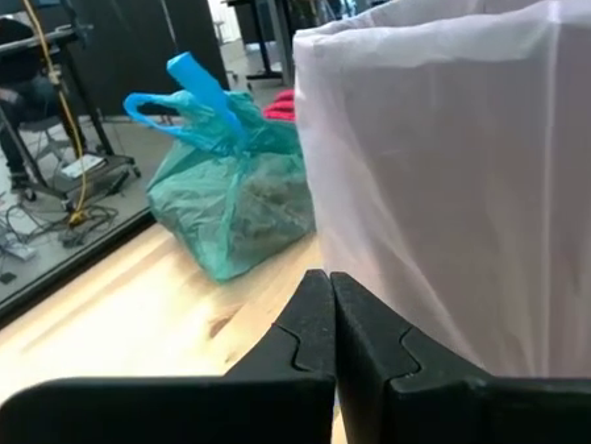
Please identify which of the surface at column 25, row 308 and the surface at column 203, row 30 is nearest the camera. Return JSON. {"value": "surface at column 25, row 308"}
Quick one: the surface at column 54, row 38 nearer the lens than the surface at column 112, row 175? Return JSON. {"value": true}
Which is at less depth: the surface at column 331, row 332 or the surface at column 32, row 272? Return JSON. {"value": "surface at column 331, row 332"}
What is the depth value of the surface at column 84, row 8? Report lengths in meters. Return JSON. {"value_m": 3.12}
